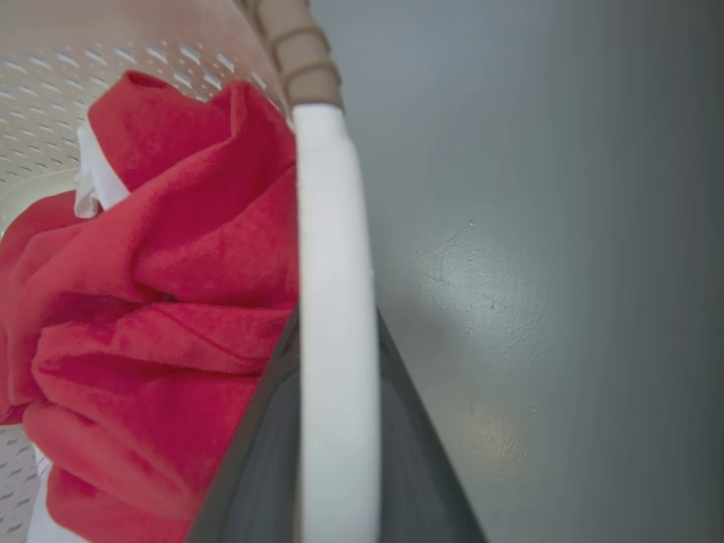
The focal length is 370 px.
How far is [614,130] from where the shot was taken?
17.7 centimetres

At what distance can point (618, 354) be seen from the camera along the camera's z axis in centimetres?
17.8

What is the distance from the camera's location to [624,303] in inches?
6.98

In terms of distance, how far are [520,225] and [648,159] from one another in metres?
0.061

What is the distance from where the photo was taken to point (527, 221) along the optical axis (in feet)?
0.596

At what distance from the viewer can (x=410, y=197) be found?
18.6 centimetres

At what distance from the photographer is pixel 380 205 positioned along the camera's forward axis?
0.610 ft

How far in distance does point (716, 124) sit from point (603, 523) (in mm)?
186

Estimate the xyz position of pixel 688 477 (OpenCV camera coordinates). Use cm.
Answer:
(14.4, 9.1, 17.2)

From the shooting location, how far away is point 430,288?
0.186 m

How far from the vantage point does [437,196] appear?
0.608ft

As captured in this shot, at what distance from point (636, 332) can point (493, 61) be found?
142mm

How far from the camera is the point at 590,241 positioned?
7.03 inches

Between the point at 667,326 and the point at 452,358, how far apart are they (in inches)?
3.71

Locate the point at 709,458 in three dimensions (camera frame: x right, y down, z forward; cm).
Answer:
(15.3, 8.3, 17.2)

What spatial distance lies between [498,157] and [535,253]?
0.049m

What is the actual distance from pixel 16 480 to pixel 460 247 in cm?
27.1

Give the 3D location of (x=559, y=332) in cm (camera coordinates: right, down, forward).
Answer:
(9.0, 2.8, 18.1)
